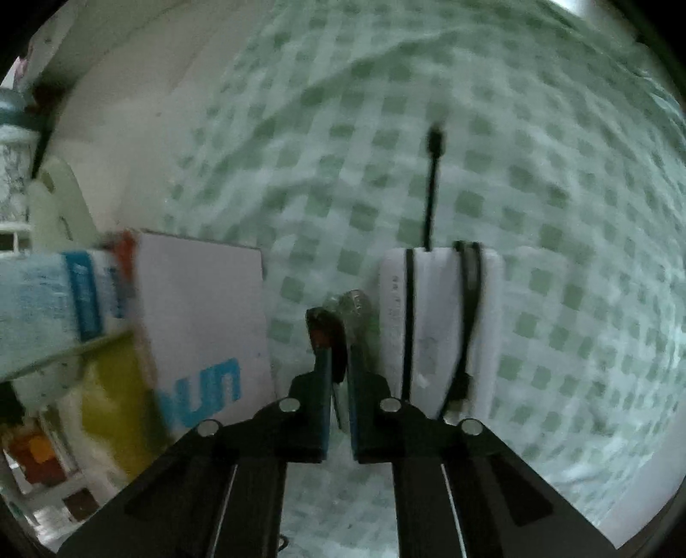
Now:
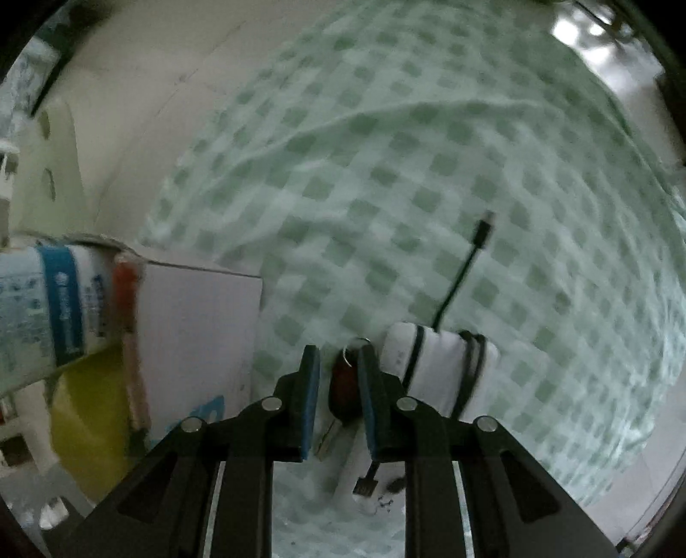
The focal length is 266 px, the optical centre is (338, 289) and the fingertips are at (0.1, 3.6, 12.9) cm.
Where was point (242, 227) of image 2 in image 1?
[233, 211]
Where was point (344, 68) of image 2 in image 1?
[287, 58]
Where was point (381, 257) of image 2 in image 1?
[358, 199]
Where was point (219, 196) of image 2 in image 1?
[209, 192]
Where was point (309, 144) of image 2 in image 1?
[272, 126]
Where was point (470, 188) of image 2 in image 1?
[424, 116]
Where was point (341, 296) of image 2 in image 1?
[332, 244]
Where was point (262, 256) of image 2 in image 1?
[254, 229]
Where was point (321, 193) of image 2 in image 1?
[291, 161]
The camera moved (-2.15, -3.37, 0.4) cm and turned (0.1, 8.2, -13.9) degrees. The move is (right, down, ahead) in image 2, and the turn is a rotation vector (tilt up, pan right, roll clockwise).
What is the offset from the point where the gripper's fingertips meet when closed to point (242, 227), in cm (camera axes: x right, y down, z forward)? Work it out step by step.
Same point in image 1: (233, 211)
Lens distortion: too large to triangulate
Depth by eye ≈ 15.1 cm
Right of the camera ≈ -5.8 cm
Down from the camera ≈ -3.7 cm
Offset = (right, down, depth) - fingertips = (-5.8, -3.7, 15.1) - (0.1, 3.6, 12.9) = (-5.9, -7.3, 2.2) cm
Would closing now pinch that exact spot? no
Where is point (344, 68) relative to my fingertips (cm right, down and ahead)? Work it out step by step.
Same point in image 1: (287, 58)
Lens distortion: noticeable, but triangulation still works here
Without the rotation = (287, 58) rotated by (-0.1, -8.2, 13.9) degrees = (306, 43)
Shift in x = 306 - 344 = -38 px
Pixels from centre = 306 - 338 = -32 px
Depth = (focal length × move right - pixels from centre × move ahead) / shift = (266 × (-2.15) - (-32) × 0.4) / (-38) = (-571.9 - (-12.8)) / (-38) = -559.1 / (-38) = 14.7 cm
Right of the camera ≈ 0.4 cm
Down from the camera ≈ -16.4 cm
Offset = (right, down, depth) - fingertips = (0.4, -16.4, 14.7) - (0.1, 3.6, 12.9) = (0.3, -20.0, 1.8) cm
Would closing now pinch that exact spot? no
